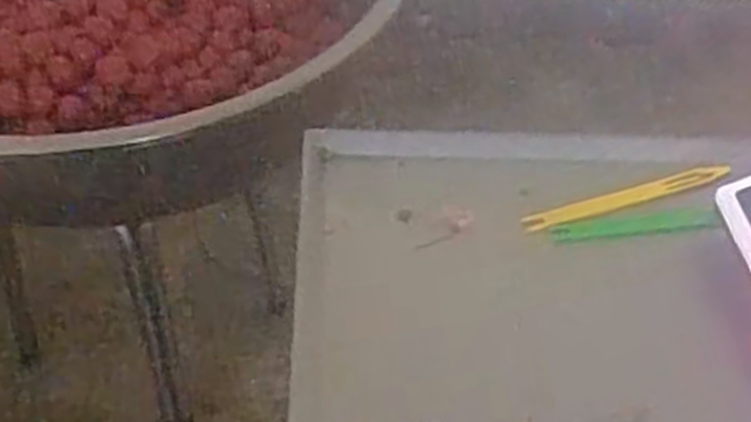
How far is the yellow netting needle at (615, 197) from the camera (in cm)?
71.7
